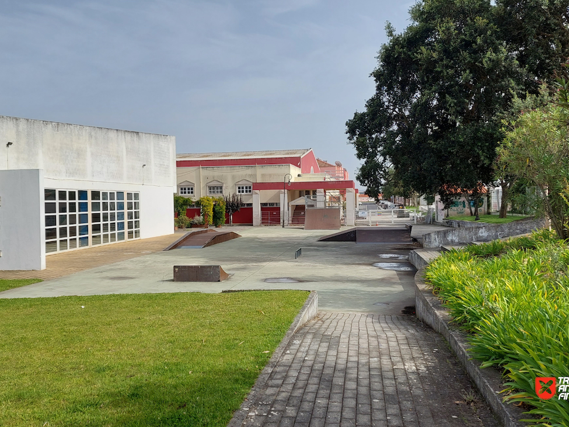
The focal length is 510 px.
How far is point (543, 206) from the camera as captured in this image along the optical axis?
12845mm

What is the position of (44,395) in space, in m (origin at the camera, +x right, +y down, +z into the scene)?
(-2.06, 1.56, 4.28)

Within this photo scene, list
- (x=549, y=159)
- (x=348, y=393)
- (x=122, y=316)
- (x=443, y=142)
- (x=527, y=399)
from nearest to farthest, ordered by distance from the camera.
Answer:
(x=527, y=399) → (x=348, y=393) → (x=122, y=316) → (x=549, y=159) → (x=443, y=142)

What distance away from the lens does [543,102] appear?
646 inches

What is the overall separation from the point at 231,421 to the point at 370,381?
5.10 ft

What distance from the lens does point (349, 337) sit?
6.61 metres

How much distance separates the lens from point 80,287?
12.2 meters

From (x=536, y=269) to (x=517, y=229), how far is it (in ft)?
38.2

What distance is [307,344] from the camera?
6.22 m

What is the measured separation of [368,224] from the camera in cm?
4103

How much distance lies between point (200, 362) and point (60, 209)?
17.9 metres

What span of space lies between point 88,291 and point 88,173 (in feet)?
43.6

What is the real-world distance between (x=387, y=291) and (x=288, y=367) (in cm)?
658

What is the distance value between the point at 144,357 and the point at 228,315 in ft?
7.72

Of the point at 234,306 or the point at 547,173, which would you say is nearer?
the point at 234,306

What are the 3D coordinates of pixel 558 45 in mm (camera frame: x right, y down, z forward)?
(9681, -5944, 18926)

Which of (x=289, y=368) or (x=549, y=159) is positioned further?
(x=549, y=159)

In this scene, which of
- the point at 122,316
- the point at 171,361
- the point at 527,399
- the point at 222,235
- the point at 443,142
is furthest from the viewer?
the point at 222,235

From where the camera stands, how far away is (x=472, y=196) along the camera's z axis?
24.1m

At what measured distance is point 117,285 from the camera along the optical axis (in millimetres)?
12179

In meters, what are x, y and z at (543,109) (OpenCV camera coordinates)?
(6.63, -2.67, 13.70)

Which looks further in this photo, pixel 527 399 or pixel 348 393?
pixel 348 393

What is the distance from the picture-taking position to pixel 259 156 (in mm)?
55597
